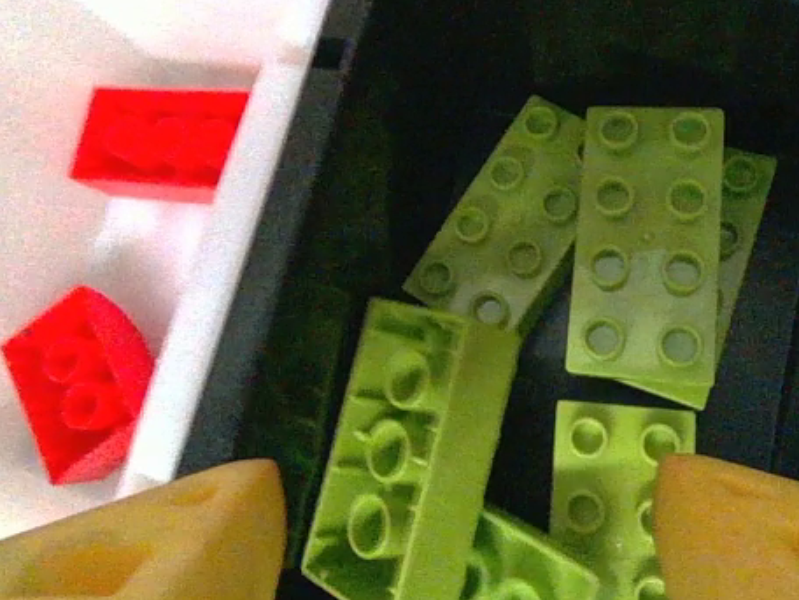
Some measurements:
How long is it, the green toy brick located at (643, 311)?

The length of the green toy brick located at (643, 311) is about 63 mm.

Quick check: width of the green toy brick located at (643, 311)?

From the image, the width of the green toy brick located at (643, 311) is estimated at 30 mm.

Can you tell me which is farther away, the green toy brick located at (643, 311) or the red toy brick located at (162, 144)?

Looking at the green toy brick located at (643, 311) and the red toy brick located at (162, 144), the one further back is the red toy brick.

